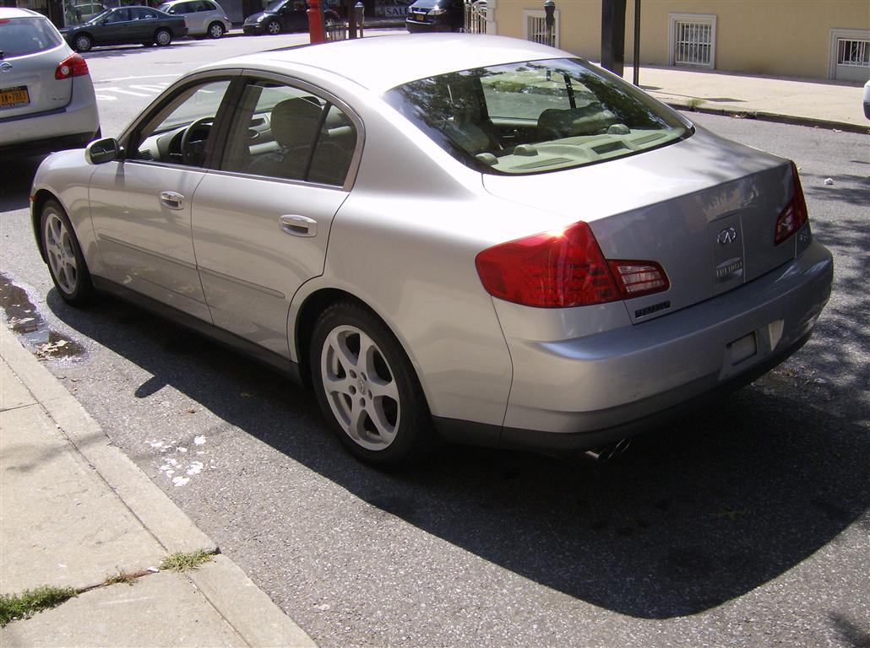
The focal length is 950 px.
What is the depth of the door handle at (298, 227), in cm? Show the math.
Edge pixels: (279, 221), (316, 228)
Real size ≈ 13.7 cm
Apparent size = √((316 − 279)² + (228 − 221)²) = 38 px
Distance from the camera = focal length × real size ÷ apparent size = 950 × 13.7 ÷ 38 = 342.5 cm
